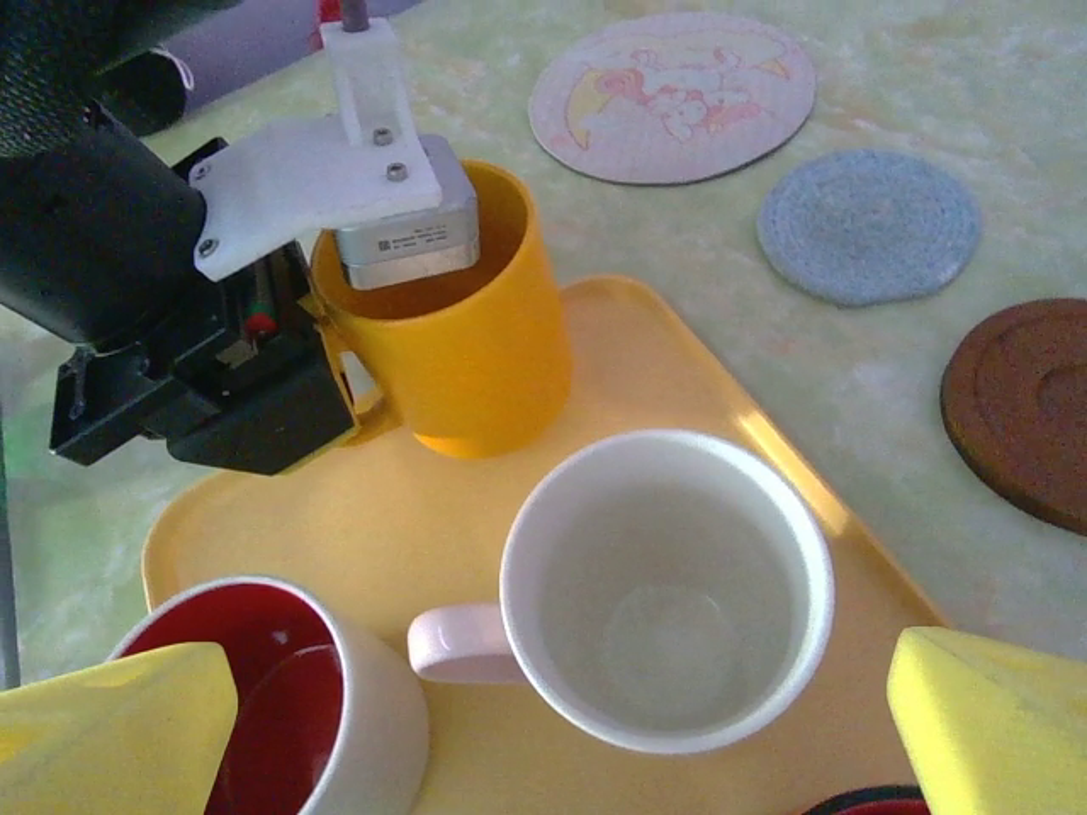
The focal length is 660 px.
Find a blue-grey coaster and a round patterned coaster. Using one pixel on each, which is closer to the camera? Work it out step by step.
Blue-grey coaster: at (867, 226), depth ≈ 33.6 cm
Round patterned coaster: at (671, 94), depth ≈ 42.2 cm
Compare the depths: 33.6 < 42.2
Answer: blue-grey coaster
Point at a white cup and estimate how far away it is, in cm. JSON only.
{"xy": [666, 586], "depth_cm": 25.5}
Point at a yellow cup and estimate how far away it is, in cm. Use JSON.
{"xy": [461, 331], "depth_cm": 21.5}
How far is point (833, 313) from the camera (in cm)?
31.9
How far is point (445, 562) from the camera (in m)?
0.283
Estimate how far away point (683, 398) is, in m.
0.303
